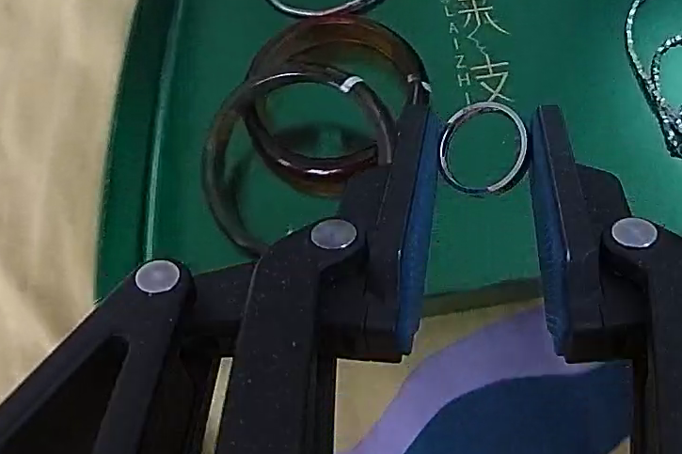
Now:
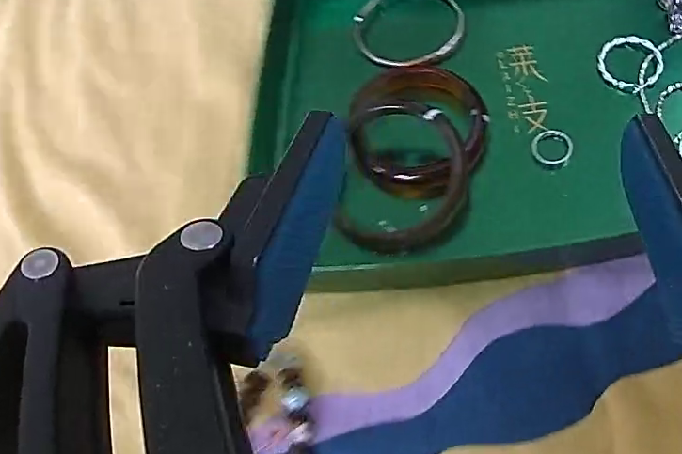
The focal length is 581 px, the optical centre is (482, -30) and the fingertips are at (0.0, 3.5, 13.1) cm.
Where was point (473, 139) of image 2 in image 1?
[409, 116]
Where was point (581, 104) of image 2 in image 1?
[552, 65]
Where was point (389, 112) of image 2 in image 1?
[295, 81]
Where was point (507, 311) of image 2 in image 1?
[467, 358]
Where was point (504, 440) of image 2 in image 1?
out of view
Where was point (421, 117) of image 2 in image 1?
[337, 87]
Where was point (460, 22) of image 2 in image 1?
out of view
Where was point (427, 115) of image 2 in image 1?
[344, 85]
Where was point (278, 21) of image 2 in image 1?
out of view
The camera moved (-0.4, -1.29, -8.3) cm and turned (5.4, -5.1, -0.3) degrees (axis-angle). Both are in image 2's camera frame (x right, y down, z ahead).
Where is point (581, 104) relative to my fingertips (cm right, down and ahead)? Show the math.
Match in image 1: (552, 65)
Lens distortion: too large to triangulate
Depth by eye ≈ 31.9 cm
Right of the camera ≈ 5.6 cm
Down from the camera ≈ 7.6 cm
Offset = (right, down, depth) - fingertips = (5.6, 7.6, 31.9) - (0.0, 3.5, 13.1) = (5.6, 4.1, 18.8) cm
Is that point where the fingertips would close? no
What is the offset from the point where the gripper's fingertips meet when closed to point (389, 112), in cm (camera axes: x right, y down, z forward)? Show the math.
Match in image 1: (295, 81)
Lens distortion: too large to triangulate
Depth by eye ≈ 29.5 cm
Right of the camera ≈ -4.8 cm
Down from the camera ≈ 7.4 cm
Offset = (right, down, depth) - fingertips = (-4.8, 7.4, 29.5) - (0.0, 3.5, 13.1) = (-4.8, 3.9, 16.4) cm
Is that point where the fingertips would close? no
